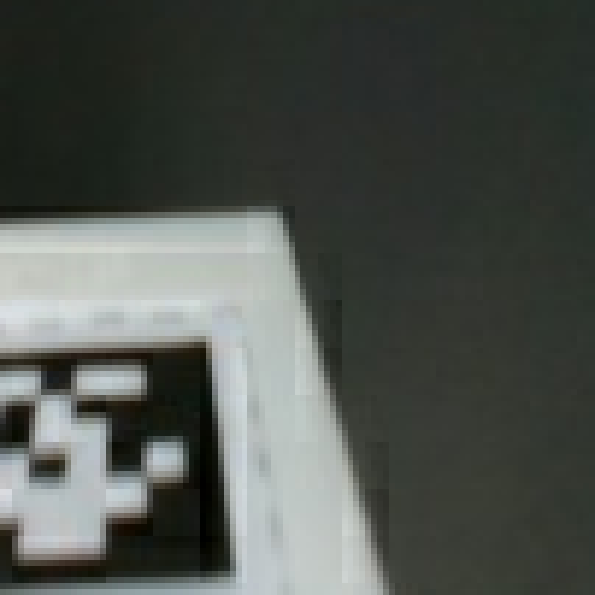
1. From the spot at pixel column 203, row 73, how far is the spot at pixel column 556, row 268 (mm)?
60 millimetres.
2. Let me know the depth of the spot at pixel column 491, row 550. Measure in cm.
16.5 centimetres.
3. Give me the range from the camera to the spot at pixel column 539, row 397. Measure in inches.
6.3 inches.
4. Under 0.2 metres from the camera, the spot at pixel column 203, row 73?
Yes.
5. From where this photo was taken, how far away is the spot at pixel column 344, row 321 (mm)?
150 millimetres.
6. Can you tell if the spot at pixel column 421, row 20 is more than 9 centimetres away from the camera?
Yes.
